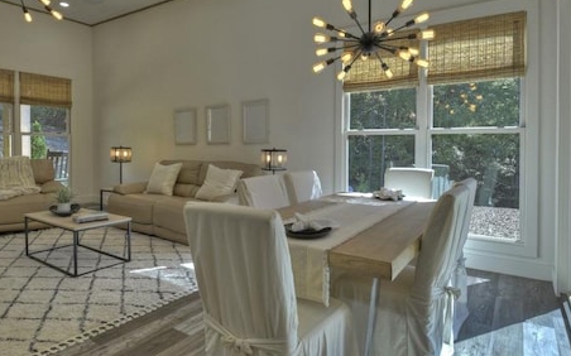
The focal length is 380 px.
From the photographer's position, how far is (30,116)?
702cm

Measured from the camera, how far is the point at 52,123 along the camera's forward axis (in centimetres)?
735

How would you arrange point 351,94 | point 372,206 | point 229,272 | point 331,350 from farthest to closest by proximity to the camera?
point 351,94
point 372,206
point 331,350
point 229,272

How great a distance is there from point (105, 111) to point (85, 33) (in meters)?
1.66

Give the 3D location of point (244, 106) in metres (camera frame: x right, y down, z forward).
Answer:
(-0.60, -1.05, 5.51)

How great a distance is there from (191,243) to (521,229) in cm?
334

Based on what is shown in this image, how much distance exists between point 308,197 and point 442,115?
5.63 feet

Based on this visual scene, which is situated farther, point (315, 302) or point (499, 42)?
point (499, 42)

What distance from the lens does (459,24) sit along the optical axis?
3.75 metres

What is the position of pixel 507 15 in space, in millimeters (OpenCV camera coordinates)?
(2121, -1555, 3515)

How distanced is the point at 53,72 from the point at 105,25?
134cm

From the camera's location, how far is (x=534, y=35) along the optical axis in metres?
3.42

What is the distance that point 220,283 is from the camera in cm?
151

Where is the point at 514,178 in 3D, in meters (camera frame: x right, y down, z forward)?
(2.23, 0.00, 3.68)

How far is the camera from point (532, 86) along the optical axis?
3.47m

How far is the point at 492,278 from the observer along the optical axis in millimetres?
3561

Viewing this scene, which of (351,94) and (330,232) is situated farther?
(351,94)

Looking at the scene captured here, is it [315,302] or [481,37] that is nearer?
[315,302]

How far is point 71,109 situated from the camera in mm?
7549

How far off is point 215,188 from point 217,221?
3705 millimetres

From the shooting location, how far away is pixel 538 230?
11.6 feet

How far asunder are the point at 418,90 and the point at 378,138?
700 millimetres

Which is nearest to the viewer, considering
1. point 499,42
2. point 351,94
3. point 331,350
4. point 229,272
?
point 229,272
